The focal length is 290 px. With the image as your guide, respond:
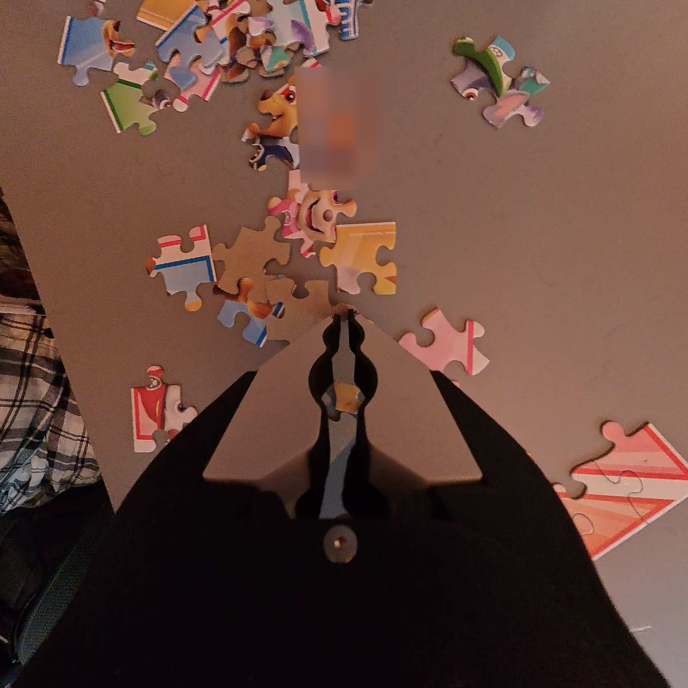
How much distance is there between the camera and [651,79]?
146mm

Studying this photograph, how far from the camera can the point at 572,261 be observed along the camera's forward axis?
15.0 centimetres

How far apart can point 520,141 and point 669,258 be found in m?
0.10

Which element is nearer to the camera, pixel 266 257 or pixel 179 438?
pixel 179 438

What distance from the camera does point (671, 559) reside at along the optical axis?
143mm

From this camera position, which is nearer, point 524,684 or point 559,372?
point 524,684

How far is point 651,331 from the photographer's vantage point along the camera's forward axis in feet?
0.48

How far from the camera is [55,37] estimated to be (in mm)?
188

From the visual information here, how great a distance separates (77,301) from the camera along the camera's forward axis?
0.18m

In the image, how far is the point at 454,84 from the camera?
15.8 centimetres

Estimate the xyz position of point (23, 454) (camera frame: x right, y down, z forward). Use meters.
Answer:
(-0.336, 0.116, 0.302)

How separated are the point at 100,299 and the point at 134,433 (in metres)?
0.09

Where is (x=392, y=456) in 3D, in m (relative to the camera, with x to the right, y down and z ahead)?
(0.011, 0.027, 0.068)

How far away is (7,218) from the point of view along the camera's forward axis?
0.30 m

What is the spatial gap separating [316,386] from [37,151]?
255 millimetres

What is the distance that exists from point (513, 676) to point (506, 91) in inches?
8.77

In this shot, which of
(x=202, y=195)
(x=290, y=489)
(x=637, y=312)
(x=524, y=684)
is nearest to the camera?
(x=524, y=684)
